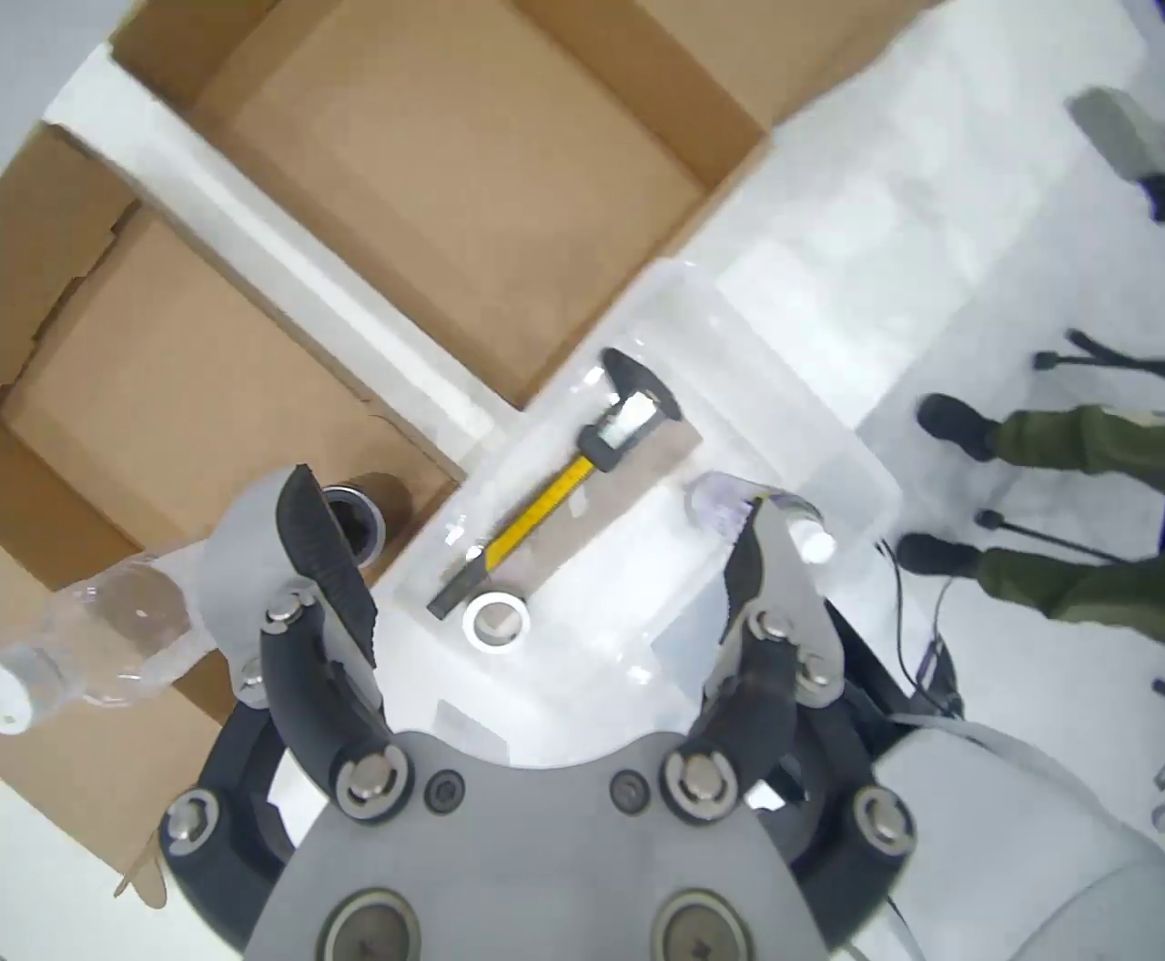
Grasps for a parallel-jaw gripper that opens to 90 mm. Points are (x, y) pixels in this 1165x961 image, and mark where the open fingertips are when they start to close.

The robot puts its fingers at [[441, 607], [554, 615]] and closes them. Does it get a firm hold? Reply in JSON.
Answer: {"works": true}

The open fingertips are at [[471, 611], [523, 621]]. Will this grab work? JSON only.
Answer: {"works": false, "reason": "too_narrow"}

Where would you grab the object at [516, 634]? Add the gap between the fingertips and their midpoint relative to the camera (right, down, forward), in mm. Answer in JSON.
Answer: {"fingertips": [[451, 613], [542, 619]], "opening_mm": 68, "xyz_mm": [-41, 99, 329]}

